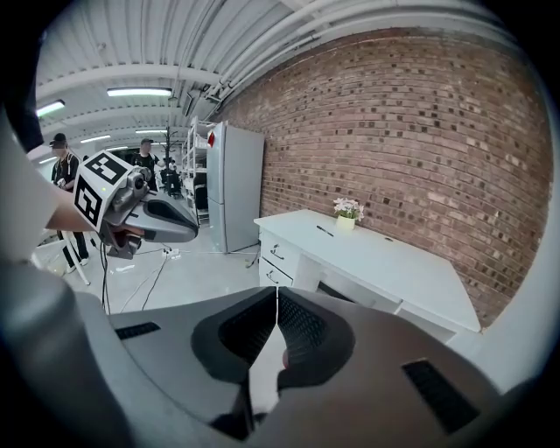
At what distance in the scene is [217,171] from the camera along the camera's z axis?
4.185 feet

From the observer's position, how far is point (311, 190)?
1.22 metres

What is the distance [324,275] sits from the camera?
47.01 inches

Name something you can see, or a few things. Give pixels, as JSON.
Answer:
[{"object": "red brick wall", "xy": [412, 132]}]

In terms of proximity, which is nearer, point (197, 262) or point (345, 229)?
point (345, 229)

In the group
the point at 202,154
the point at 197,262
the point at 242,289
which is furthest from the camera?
the point at 202,154

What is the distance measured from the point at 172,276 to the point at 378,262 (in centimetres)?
175.4

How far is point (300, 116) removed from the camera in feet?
3.65

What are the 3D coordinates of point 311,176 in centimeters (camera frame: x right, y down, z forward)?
(30.7, -44.3, 118.8)

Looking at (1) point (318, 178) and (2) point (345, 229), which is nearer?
(2) point (345, 229)

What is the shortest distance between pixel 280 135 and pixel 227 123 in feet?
5.27

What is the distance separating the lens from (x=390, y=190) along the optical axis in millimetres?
738

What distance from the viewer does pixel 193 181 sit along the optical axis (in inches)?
81.86

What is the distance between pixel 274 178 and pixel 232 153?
567 millimetres

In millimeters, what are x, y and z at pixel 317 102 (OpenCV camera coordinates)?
(352, -1120, 951)

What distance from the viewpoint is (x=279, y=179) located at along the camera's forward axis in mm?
1503

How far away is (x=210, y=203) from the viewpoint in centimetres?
163.1

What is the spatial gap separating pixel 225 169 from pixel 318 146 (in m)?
0.96
